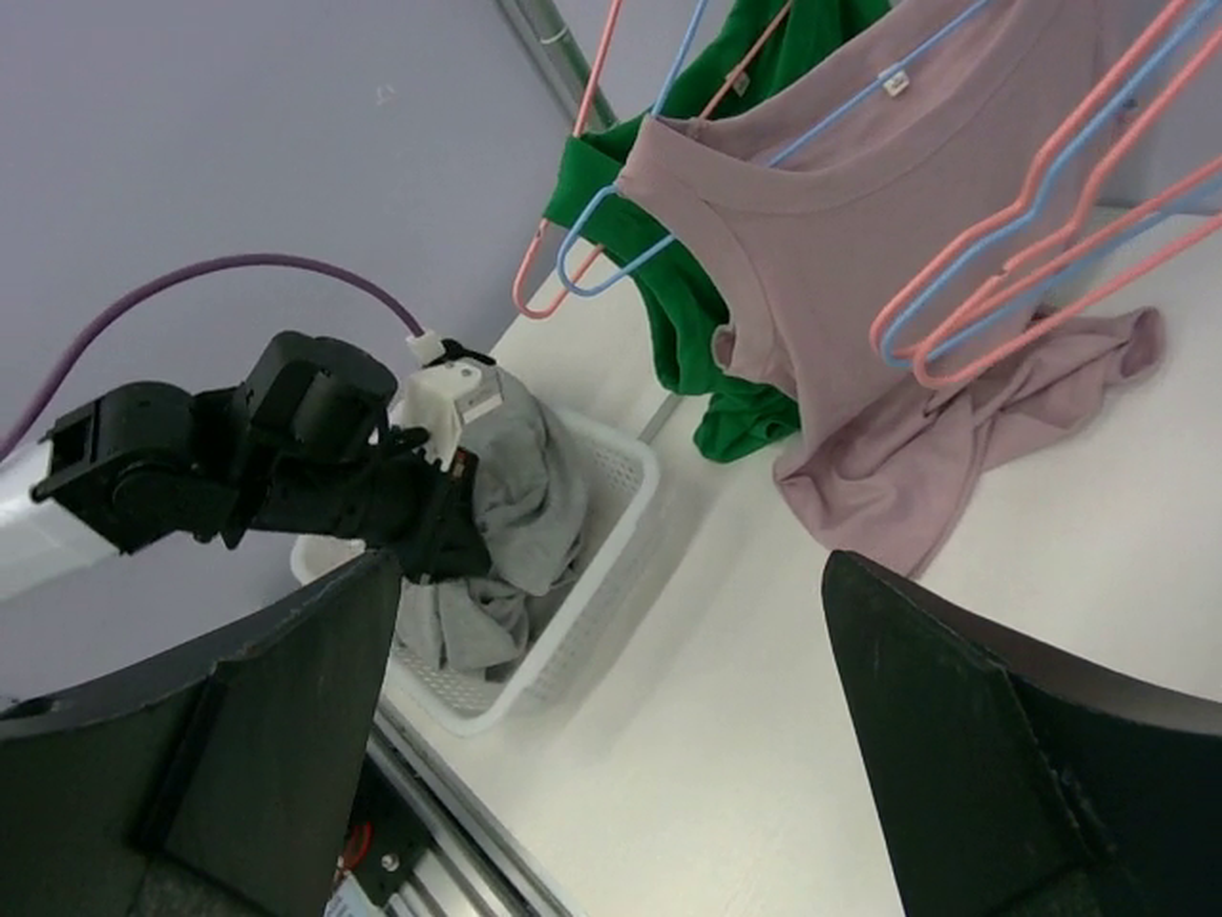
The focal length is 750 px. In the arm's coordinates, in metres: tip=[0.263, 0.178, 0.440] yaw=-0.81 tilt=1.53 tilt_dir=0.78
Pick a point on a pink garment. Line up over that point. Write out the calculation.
Pink garment: at (808, 243)
Going straight down, the gripper lands at: (930, 877)
Error right in the image ≈ 0.042 m (measured parallel to the ground, though from here the point appears left of the landing spot)
Error up in the image ≈ 0.280 m
Image right, in the arm's axes = (cos(yaw), sin(yaw)) = (cos(-0.81), sin(-0.81)) = (0.689, -0.724)
Image up, in the arm's axes = (-sin(yaw), cos(yaw)) = (0.724, 0.689)
Move = error right · image right + error up · image up = 0.042 · (0.689, -0.724) + 0.280 · (0.724, 0.689) = (0.232, 0.163) m
Target = tip + move = (0.263, 0.178) + (0.232, 0.163) = (0.495, 0.341) m
Distance to move = √(0.232² + 0.163²) = 0.284 m
Lined up before the move (within 0.02 m)? 0.284 ≥ 0.02, so no
